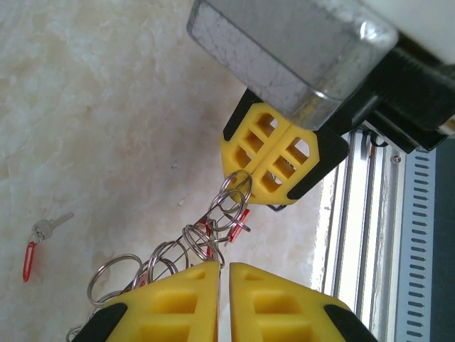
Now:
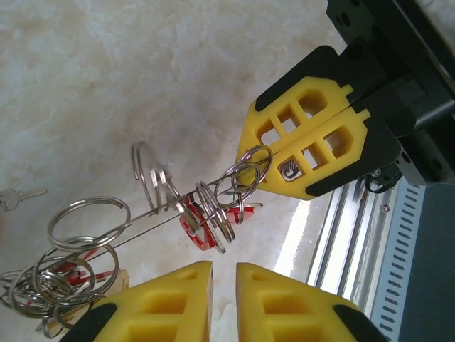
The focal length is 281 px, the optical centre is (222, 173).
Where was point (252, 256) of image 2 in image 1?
[270, 233]
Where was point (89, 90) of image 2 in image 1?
[88, 114]
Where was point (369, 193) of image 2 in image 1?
[376, 148]
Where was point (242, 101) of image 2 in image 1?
[231, 87]
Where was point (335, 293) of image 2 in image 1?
[358, 252]
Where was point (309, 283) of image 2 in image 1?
[331, 248]
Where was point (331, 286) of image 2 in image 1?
[354, 247]
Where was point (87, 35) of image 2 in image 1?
[73, 63]
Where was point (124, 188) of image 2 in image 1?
[138, 197]
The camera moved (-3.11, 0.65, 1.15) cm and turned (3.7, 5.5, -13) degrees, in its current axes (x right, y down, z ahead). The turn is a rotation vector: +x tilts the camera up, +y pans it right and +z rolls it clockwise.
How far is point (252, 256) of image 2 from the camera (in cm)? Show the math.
Match in image 1: (270, 233)
Lens distortion: small
Without the rotation = (270, 233) rotated by (-3.7, -5.5, 13) degrees = (227, 258)
Disparity in x = 227 - 252 = -25 px
Pixels from centre = 227 - 222 = 5 px
Depth = (focal length × move right - pixels from centre × move ahead) / disparity = (281 × (-3.11) - 5 × 1.15) / (-25) = (-873.91 - 5.75) / (-25) = -879.66 / (-25) = 35.2 cm
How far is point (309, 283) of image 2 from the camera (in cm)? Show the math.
Match in image 1: (331, 248)
Lens distortion: small
Without the rotation = (331, 248) rotated by (-3.7, -5.5, 13) degrees = (282, 285)
Disparity in x = 282 - 309 = -27 px
Pixels from centre = 282 - 222 = 60 px
Depth = (focal length × move right - pixels from centre × move ahead) / disparity = (281 × (-3.11) - 60 × 1.15) / (-27) = (-873.91 - 69) / (-27) = -942.91 / (-27) = 34.9 cm
